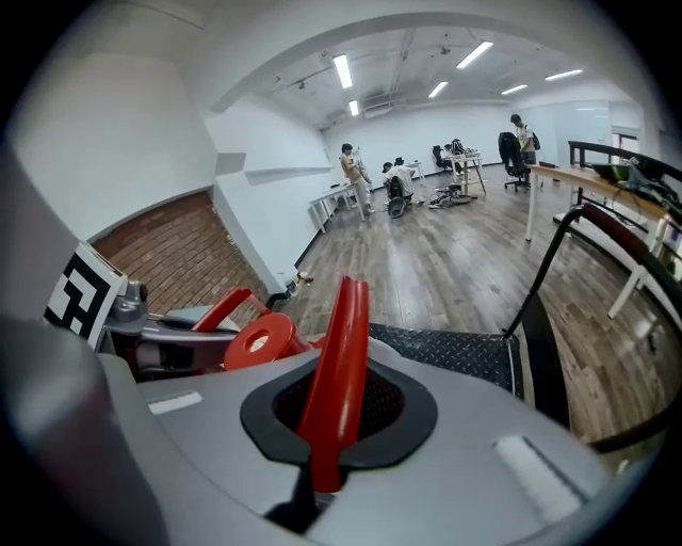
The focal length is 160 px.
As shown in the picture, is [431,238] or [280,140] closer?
[431,238]

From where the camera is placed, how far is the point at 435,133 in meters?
4.274

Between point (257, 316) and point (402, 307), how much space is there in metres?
1.381

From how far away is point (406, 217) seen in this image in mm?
2555

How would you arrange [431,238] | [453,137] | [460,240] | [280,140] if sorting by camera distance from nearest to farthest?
[460,240]
[431,238]
[280,140]
[453,137]

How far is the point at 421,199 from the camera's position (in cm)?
298.1

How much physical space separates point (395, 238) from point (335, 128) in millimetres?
5523

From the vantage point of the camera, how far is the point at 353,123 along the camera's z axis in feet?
14.861

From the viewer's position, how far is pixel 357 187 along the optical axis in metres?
2.982

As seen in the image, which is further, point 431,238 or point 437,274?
point 431,238

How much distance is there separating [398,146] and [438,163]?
5.445 feet

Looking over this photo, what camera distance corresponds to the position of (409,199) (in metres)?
2.987

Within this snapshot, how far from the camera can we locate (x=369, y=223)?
289.3cm

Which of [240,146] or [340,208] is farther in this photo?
[340,208]

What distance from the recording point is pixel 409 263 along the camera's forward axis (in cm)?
150.3

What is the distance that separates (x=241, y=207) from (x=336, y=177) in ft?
17.384

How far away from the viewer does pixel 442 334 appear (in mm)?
680

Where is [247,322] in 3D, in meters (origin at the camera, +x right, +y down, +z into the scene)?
(-0.925, 0.508, 1.361)

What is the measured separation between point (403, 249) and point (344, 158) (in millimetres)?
2382

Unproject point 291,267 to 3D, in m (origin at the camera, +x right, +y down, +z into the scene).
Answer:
(-0.649, -0.033, 1.918)

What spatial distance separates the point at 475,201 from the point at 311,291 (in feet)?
9.970

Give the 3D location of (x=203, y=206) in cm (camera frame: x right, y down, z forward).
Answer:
(-125.9, -56.8, 109.8)

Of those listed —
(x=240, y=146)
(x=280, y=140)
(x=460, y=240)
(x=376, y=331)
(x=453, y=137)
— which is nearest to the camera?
(x=376, y=331)
